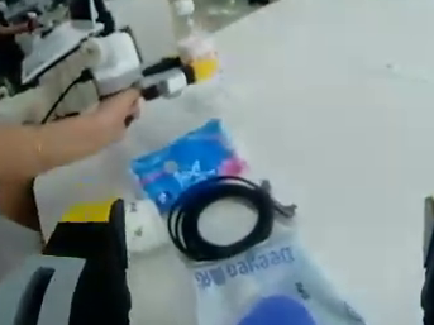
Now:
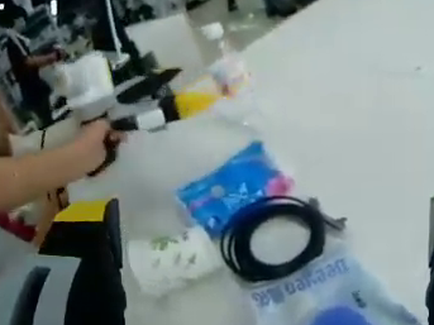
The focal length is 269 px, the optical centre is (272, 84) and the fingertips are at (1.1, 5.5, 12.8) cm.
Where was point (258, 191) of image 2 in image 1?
[211, 170]
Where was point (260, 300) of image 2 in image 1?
[201, 280]
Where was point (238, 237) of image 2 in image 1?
[186, 214]
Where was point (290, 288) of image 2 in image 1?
[231, 271]
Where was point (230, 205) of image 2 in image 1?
[182, 182]
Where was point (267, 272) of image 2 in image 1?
[212, 252]
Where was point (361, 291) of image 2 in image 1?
[304, 282]
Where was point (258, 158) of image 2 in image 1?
[215, 137]
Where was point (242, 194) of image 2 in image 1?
[194, 171]
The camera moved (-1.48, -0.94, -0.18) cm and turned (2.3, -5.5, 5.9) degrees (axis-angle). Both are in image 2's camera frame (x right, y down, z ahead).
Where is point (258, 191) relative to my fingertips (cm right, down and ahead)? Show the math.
Same point in image 1: (211, 170)
Lens distortion: too large to triangulate
Depth by eye ~ 30.6 cm
Right of the camera ~ -1.7 cm
Down from the camera ~ 13.0 cm
Offset = (right, down, depth) - fingertips = (-1.7, 13.0, 30.6) - (1.1, 5.5, 12.8) = (-2.8, 7.5, 17.8) cm
Is that point where the fingertips would close? no
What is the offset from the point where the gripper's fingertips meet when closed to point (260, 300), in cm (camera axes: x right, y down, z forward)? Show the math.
Same point in image 1: (201, 280)
Lens distortion: too large to triangulate
Depth by eye ~ 18.0 cm
Right of the camera ~ -1.1 cm
Down from the camera ~ 19.1 cm
Offset = (right, down, depth) - fingertips = (-1.1, 19.1, 18.0) - (1.1, 5.5, 12.8) = (-2.2, 13.6, 5.2) cm
Is that point where the fingertips would close? no
